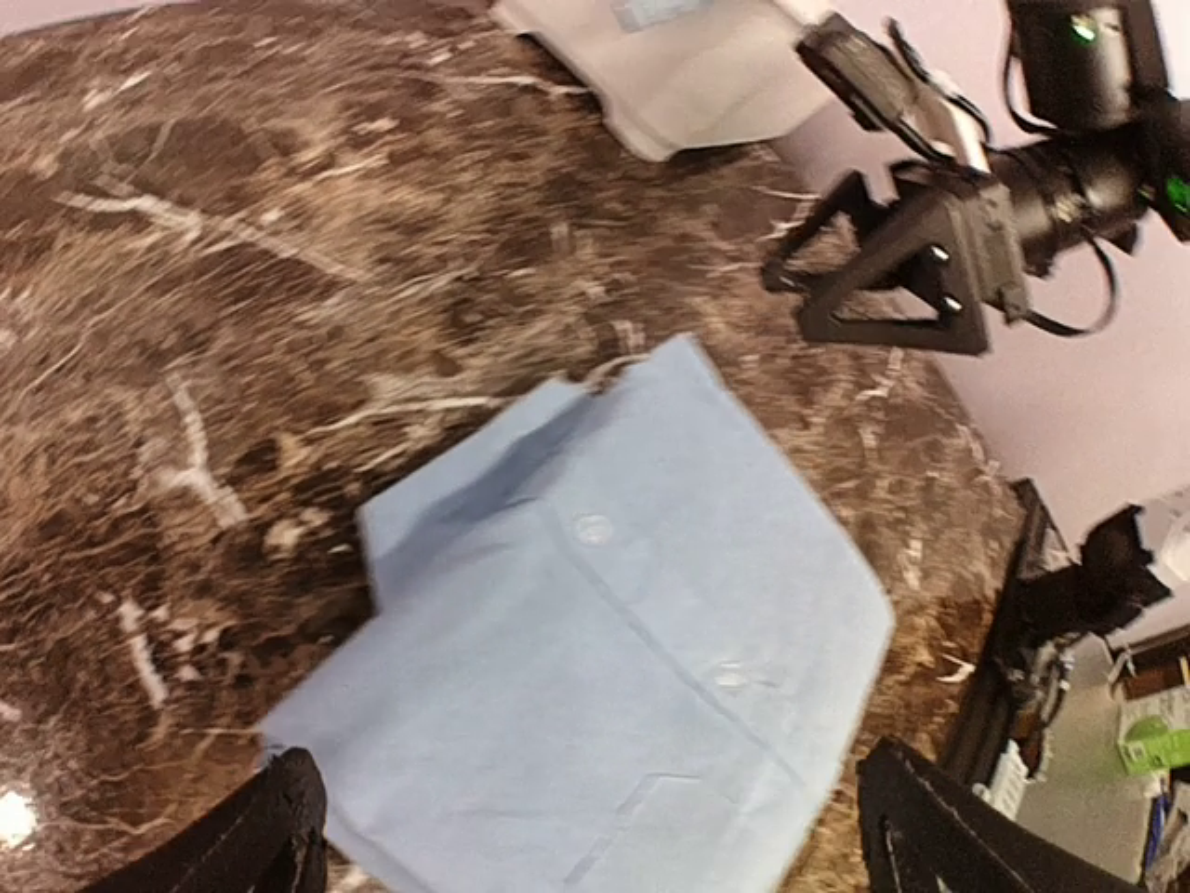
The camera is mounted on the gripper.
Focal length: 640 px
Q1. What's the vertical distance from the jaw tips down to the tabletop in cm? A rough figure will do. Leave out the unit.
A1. 14

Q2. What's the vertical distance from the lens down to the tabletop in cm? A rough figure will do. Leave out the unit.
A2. 24

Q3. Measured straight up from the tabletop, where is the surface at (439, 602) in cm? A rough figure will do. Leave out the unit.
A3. 3

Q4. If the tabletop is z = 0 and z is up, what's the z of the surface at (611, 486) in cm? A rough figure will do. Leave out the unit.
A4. 4

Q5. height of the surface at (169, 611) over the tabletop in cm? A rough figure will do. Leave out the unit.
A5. 0

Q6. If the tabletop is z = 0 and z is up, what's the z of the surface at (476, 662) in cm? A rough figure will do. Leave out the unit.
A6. 4

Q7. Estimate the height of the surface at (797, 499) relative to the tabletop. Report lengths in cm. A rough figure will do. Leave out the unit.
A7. 3

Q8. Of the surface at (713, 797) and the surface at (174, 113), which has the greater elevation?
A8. surface at (713, 797)

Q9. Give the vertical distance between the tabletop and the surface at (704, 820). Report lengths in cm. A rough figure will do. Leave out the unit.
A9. 5

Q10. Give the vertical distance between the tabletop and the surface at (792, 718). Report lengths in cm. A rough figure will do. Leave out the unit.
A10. 4

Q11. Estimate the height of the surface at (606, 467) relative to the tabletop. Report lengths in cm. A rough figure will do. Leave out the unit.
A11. 4

